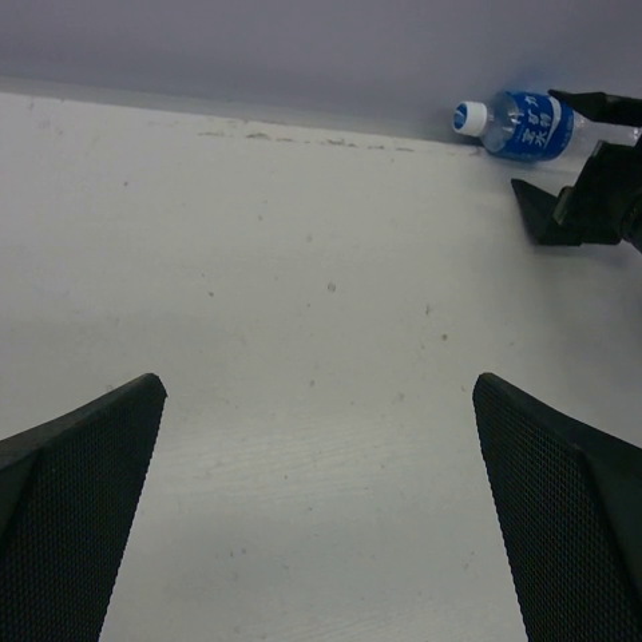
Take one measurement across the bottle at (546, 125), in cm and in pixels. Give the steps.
Real size ≈ 6.1 cm
Edges: (544, 160), (549, 96)
Size in pixels = √((549 - 544)² + (160 - 96)²) = 64 px
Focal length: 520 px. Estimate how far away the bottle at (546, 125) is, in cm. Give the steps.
Distance from the camera = focal length · real size / size in pixels = 520 · 6.1 / 64 = 49.6 cm
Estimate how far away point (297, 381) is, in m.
0.396
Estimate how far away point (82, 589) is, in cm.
10.6
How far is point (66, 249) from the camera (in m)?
0.370
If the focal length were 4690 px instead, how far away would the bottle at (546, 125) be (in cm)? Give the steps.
Distance from the camera = focal length · real size / size in pixels = 4690 · 6.1 / 64 = 447.0 cm
